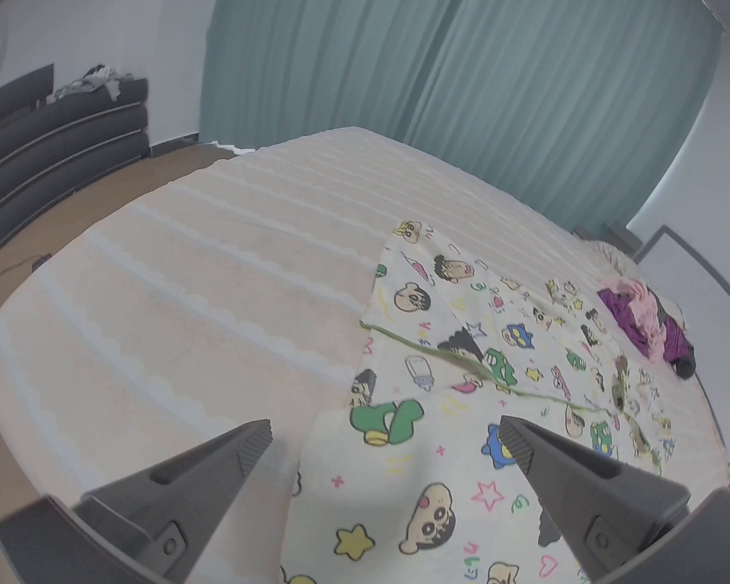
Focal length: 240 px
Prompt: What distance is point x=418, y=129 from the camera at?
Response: 130.3cm

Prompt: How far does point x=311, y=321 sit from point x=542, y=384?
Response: 26.1cm

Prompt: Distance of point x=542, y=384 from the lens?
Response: 22.3cm

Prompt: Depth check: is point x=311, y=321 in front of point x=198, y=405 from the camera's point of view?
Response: no

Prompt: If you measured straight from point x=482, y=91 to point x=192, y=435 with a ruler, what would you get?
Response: 174.0cm

